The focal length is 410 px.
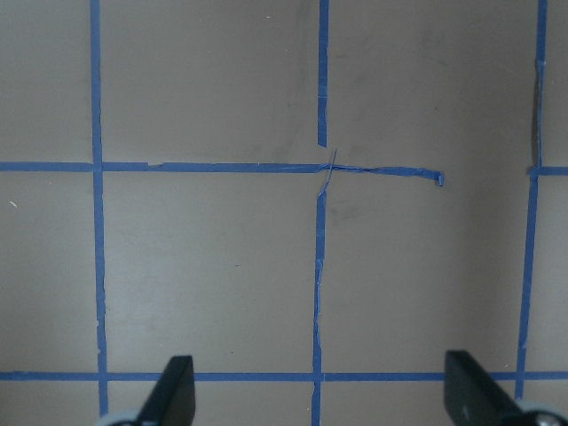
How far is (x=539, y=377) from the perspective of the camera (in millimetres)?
482

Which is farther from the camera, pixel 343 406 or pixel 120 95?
pixel 343 406

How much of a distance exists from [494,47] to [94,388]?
0.587m

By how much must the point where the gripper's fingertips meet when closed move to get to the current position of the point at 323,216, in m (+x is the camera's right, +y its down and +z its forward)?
(0.030, -0.055, 0.299)

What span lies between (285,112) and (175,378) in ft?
1.180

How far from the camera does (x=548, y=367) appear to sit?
18.94 inches

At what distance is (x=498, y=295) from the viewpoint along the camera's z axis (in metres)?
0.472

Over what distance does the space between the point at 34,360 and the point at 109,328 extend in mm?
95

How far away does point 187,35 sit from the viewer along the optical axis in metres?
0.437

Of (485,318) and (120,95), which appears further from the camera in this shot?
(485,318)

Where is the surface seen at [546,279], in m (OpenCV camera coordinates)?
(0.299, 0.074, 0.471)

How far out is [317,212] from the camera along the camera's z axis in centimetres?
45.8

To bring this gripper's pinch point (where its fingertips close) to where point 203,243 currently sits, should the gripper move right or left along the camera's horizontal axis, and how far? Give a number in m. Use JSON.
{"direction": "left", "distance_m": 0.103}

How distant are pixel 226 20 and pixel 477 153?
1.010 feet

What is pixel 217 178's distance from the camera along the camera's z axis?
453 mm

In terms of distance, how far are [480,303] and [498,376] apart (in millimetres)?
91

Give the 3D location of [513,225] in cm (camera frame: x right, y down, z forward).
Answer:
(25.8, 1.3, 46.4)

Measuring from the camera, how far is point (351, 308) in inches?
18.48

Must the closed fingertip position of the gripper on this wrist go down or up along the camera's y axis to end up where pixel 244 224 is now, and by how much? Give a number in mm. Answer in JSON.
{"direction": "up", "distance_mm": 46}

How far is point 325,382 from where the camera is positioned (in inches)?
18.79

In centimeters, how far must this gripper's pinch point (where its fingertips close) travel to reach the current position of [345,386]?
35.3

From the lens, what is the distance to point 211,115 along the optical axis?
1.463ft

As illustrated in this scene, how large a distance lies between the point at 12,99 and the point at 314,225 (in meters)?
0.353

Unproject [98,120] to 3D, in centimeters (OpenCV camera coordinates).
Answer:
(-20.1, -10.2, 44.4)

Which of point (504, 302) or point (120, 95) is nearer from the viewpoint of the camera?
point (120, 95)
